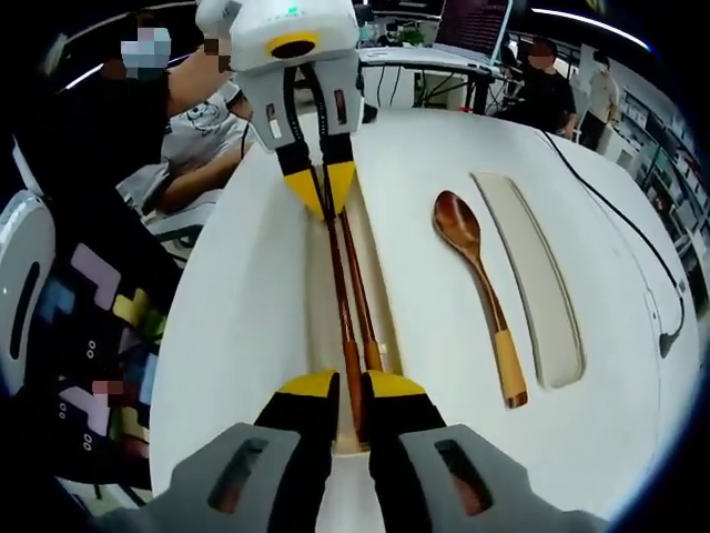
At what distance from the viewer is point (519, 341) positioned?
129mm

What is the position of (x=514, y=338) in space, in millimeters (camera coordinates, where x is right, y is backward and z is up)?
(115, -131, -51)

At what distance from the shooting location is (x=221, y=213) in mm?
232

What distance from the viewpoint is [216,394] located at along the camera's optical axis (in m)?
0.125

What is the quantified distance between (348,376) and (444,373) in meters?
0.059

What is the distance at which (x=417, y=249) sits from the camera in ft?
0.594

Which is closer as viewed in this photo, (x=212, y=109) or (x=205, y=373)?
(x=205, y=373)

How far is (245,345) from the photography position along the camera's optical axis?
0.146 m

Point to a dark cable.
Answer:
[634, 223]

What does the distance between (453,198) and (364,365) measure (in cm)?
15.4

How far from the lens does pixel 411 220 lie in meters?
0.199

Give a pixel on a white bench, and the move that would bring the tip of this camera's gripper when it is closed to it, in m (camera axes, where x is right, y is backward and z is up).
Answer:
(255,300), offset (-0.084, -0.039, 0.030)

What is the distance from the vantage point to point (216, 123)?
0.446 metres

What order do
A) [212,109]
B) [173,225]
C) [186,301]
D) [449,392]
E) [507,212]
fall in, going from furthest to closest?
1. [212,109]
2. [173,225]
3. [507,212]
4. [186,301]
5. [449,392]

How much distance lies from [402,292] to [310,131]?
0.312 meters

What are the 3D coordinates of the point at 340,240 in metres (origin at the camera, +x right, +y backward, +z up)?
(-0.010, -0.190, 0.021)

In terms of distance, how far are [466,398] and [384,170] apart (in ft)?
0.768

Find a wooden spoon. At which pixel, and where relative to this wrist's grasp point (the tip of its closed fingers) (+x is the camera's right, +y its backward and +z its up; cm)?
(508, 364), offset (8.9, 1.2, -0.8)

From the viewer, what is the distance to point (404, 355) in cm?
13.6

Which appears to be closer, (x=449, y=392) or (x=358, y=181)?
(x=449, y=392)
